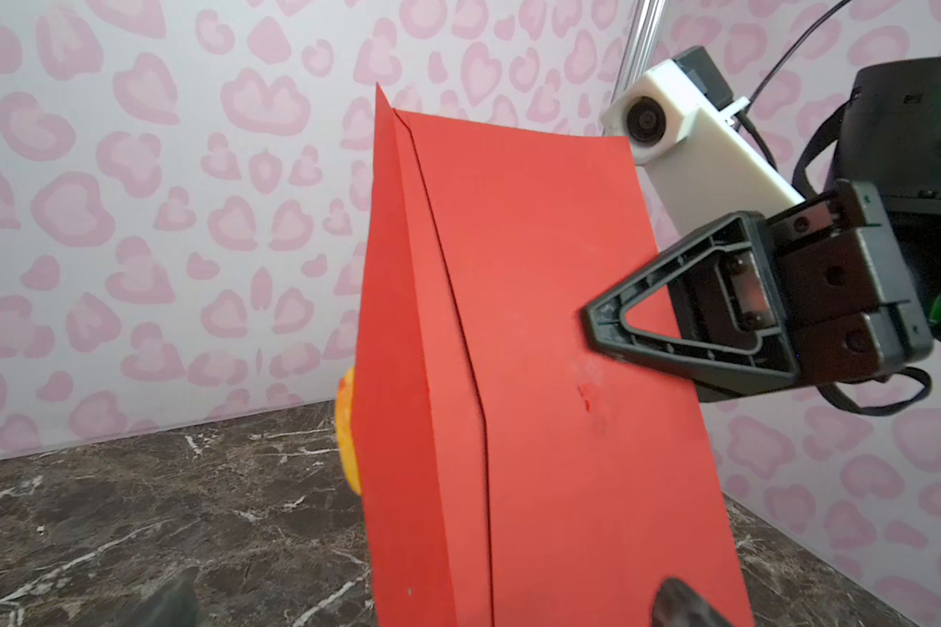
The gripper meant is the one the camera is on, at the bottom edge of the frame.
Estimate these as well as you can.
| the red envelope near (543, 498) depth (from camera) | 142 millimeters |
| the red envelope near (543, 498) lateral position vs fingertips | right 36 millimeters |
